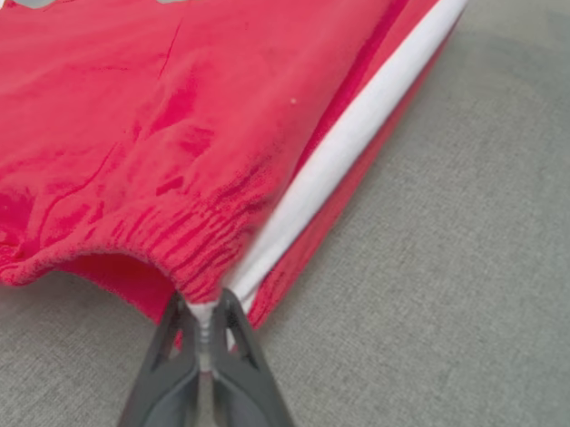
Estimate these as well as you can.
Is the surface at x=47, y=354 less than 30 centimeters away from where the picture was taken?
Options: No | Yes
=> Yes
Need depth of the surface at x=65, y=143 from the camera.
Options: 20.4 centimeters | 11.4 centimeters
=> 20.4 centimeters
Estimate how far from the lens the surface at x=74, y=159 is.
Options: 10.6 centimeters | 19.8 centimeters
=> 19.8 centimeters
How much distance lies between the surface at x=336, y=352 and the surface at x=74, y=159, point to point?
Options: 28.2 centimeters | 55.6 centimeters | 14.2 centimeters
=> 14.2 centimeters
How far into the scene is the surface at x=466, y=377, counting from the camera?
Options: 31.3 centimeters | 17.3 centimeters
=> 17.3 centimeters
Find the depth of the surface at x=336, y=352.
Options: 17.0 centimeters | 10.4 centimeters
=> 17.0 centimeters
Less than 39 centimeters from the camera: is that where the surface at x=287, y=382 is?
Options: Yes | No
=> Yes
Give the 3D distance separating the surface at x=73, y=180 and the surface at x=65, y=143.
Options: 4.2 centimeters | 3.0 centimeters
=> 3.0 centimeters
